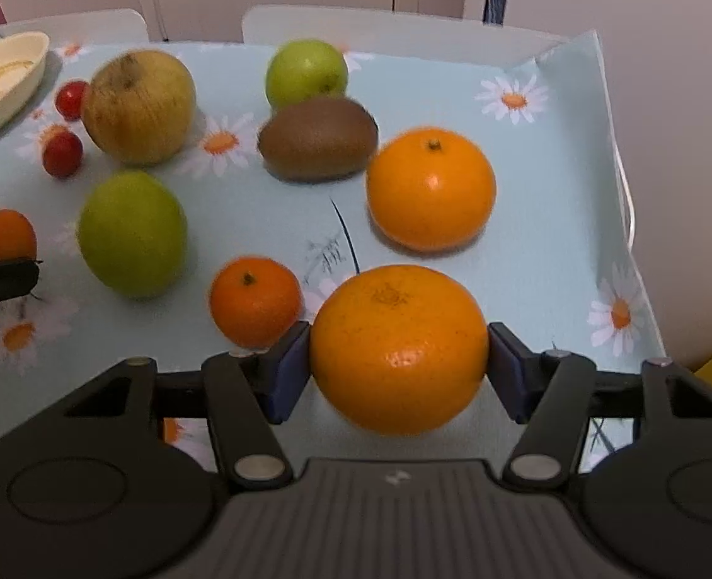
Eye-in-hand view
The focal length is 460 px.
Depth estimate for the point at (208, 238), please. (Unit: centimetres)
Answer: The depth is 23.9 centimetres.
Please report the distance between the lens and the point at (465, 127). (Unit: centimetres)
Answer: Looks like 28.6 centimetres.
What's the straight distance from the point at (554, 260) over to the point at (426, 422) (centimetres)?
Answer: Straight line: 13.8 centimetres.
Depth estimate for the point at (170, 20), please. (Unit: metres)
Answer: Roughly 1.258 metres from the viewpoint.
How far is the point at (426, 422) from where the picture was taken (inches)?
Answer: Maybe 4.9 inches.
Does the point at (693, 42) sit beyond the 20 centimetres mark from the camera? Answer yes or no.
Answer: Yes
